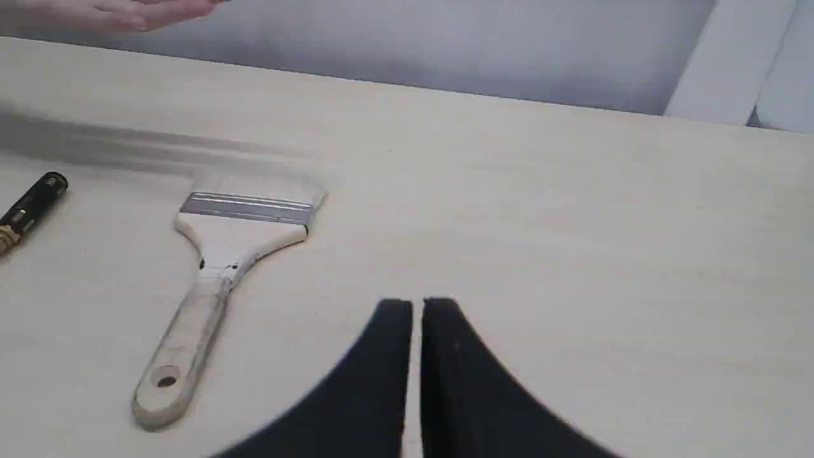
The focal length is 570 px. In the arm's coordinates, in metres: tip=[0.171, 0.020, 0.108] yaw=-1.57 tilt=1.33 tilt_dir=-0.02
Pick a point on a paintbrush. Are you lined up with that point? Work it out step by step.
Paintbrush: pixel (223, 254)
Where the gripper would land, going straight down: below the image
Gap right in the image ≈ -0.112 m
Gap up in the image ≈ 0.213 m
Image right, in the arm's axes = (cos(yaw), sin(yaw)) = (cos(-1.57), sin(-1.57)) = (0.001, -1.000)
Image up, in the arm's axes = (-sin(yaw), cos(yaw)) = (1.000, 0.001)
Move = gap right × image right + gap up × image up = -0.112 × (0.001, -1.000) + 0.213 × (1.000, 0.001) = (0.213, 0.112) m
Target = tip + move = (0.171, 0.020) + (0.213, 0.112) = (0.384, 0.132) m
Distance to move = √(0.213² + 0.112²) = 0.241 m
Lined up (within 0.02 m)? 0.241 ≥ 0.02, so no
